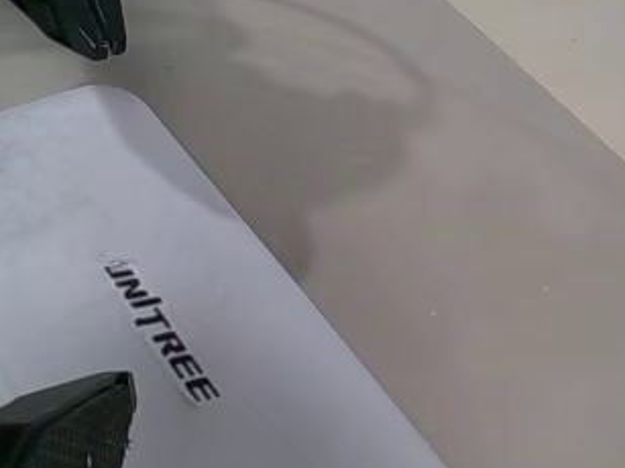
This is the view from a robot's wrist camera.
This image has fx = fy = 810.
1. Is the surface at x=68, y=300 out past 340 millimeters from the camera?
No
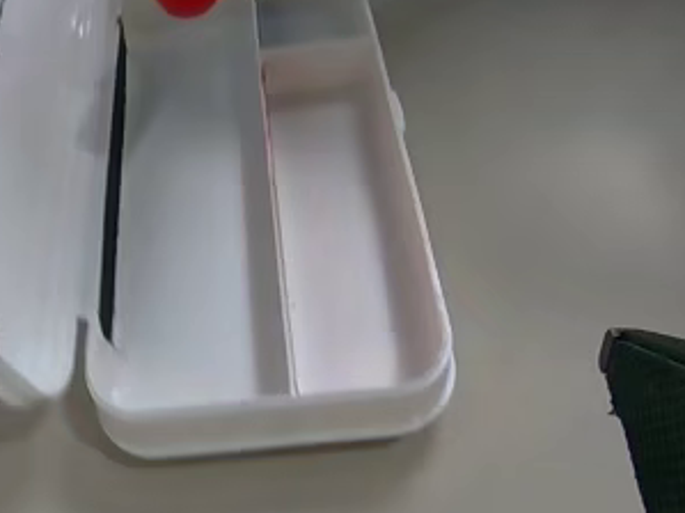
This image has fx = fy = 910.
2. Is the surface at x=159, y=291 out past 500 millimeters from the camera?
No
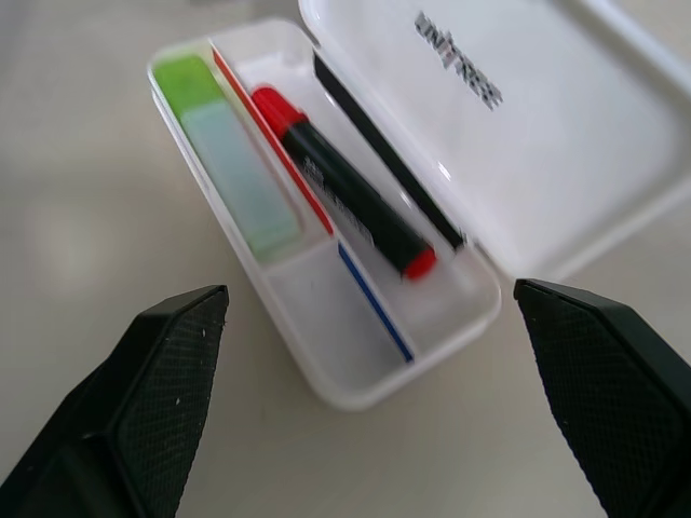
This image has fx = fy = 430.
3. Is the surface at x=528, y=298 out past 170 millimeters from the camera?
No
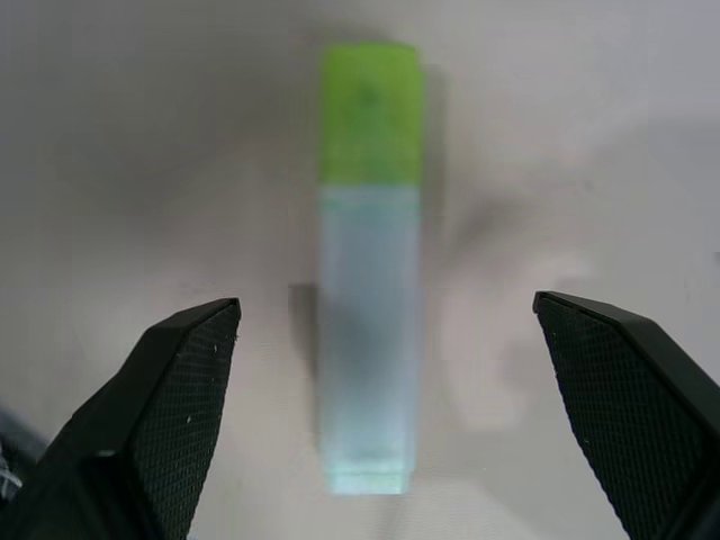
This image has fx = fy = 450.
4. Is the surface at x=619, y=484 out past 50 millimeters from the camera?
Yes
